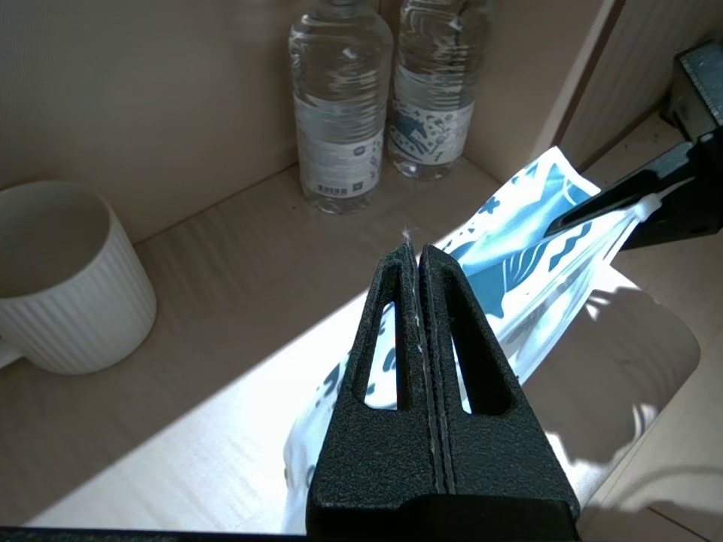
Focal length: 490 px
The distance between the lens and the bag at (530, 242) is 9.2 in.
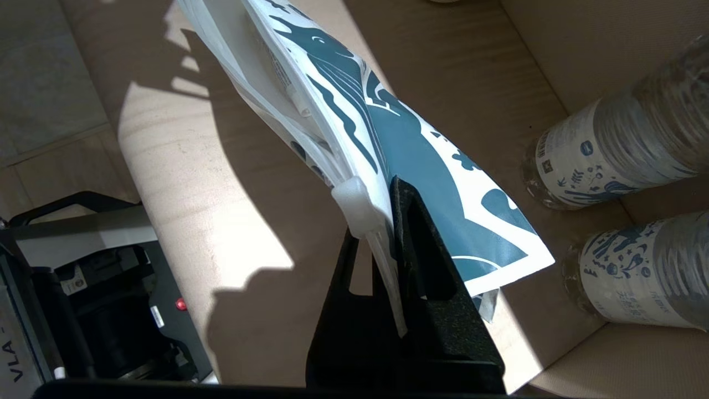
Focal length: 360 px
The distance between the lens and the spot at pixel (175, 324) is 26.5 in.
